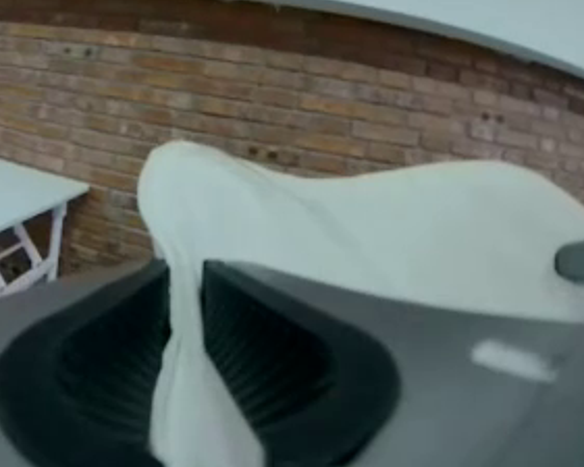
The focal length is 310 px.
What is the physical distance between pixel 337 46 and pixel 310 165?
380 millimetres

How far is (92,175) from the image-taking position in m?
0.884

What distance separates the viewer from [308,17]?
834mm

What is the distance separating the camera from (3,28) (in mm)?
625

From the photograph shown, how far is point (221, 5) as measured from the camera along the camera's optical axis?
76.9 centimetres

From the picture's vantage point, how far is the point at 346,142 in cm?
98.9

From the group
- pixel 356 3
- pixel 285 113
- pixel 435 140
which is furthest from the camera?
pixel 435 140

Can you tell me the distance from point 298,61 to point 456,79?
554 mm

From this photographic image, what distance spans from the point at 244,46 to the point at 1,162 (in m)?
0.967

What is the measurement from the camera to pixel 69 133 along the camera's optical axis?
821 mm

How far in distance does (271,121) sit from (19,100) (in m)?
0.899

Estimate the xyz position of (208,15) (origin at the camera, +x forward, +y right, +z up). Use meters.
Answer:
(0.774, -0.218, 0.653)

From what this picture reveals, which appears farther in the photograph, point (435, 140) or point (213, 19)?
point (435, 140)

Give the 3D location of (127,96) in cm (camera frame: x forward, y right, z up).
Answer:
(81.7, -50.0, 41.0)

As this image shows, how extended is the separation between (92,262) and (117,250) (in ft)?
0.376

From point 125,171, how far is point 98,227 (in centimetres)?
22.8

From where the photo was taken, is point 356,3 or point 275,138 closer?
point 356,3

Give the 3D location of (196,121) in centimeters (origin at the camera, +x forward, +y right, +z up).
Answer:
(88.4, -28.0, 33.3)

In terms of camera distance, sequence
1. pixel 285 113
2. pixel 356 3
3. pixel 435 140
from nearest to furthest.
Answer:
pixel 356 3 < pixel 285 113 < pixel 435 140

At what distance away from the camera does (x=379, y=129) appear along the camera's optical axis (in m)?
0.996

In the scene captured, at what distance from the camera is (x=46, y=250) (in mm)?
865

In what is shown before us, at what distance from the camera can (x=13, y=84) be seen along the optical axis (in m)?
0.714
